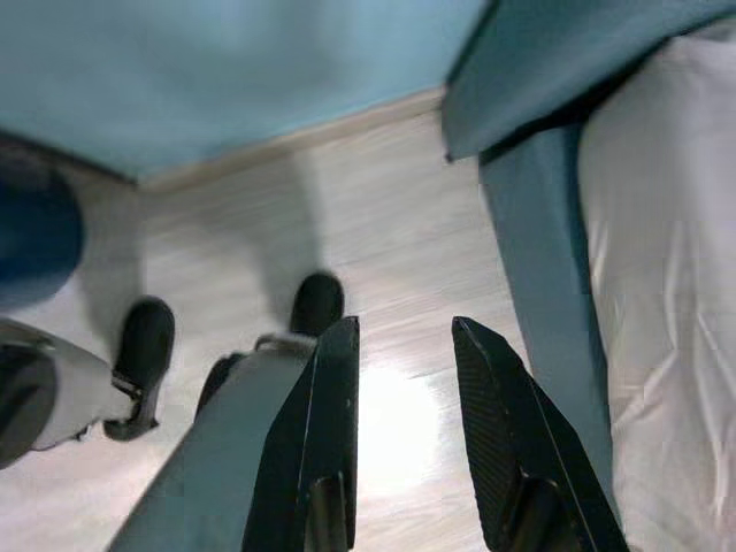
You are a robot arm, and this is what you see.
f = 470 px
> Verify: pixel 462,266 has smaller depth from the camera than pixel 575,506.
No.
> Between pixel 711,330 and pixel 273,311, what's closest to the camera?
Pixel 711,330.
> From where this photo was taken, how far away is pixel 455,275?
~0.650 m.
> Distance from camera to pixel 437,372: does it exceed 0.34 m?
Yes.
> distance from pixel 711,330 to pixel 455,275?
~0.350 m.
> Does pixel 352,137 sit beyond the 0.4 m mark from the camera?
Yes.
